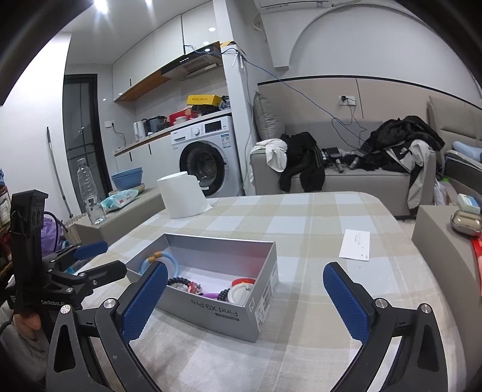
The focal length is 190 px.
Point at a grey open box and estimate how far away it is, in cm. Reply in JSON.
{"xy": [210, 310], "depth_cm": 14.9}
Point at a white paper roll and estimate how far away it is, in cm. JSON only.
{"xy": [182, 196], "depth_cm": 49.7}
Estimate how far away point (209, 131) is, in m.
1.369
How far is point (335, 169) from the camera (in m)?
1.113
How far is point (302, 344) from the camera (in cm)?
13.9
